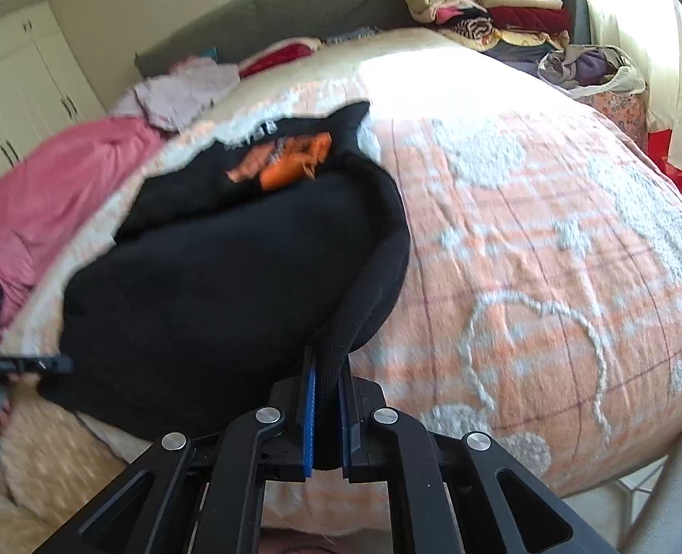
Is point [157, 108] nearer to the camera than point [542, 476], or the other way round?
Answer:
Point [542, 476] sits closer.
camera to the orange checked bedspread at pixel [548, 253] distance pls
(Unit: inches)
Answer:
Approximately 6.5in.
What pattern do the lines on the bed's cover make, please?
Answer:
A checked (plaid) pattern
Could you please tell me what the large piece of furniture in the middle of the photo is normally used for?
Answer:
Sleeping or resting
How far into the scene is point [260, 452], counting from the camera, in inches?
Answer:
Somewhere near 2.4in.
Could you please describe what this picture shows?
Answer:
A gripper holds the edge of a black garment with an orange print, which lies on a bed with an orange and white bedspread and other clothes and fabrics around it.
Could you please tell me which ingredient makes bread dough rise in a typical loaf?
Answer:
Yeast
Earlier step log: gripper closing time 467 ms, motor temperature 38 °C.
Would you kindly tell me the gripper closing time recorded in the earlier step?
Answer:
467 ms
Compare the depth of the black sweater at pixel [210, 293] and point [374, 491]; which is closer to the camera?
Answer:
Closer: point [374, 491]
